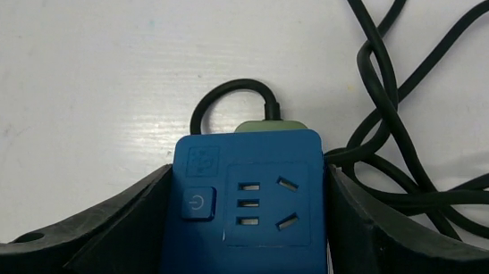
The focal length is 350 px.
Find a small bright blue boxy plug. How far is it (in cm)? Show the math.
Location: (243, 231)
Edge pixels: (168, 211), (323, 211)
Apparent size = 323 - 168 = 155 px
True size ≈ 5.4 cm
Depth = focal length · true size / apparent size = 350 · 5.4 / 155 = 12.2 cm
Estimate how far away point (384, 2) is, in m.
0.22
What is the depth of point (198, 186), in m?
0.13
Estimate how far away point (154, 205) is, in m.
0.12
